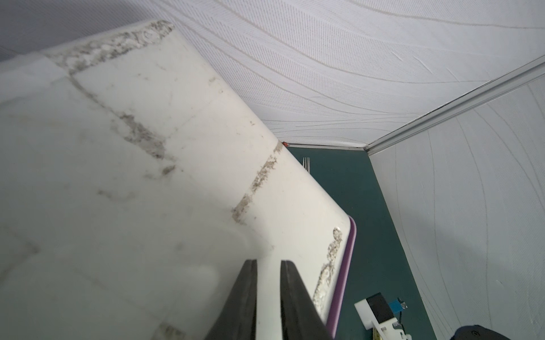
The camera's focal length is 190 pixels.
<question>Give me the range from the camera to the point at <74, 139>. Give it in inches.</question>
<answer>3.1 inches.</answer>
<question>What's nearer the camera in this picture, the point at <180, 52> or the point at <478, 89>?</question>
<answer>The point at <180, 52>.</answer>
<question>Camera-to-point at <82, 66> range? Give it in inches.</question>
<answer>3.4 inches.</answer>
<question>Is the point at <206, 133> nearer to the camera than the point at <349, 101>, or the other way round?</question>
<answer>The point at <206, 133>.</answer>
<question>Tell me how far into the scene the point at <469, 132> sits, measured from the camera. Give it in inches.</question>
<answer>18.2 inches.</answer>
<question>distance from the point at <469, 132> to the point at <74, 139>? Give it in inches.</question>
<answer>27.0 inches.</answer>
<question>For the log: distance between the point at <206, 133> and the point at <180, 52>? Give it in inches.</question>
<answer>2.1 inches.</answer>
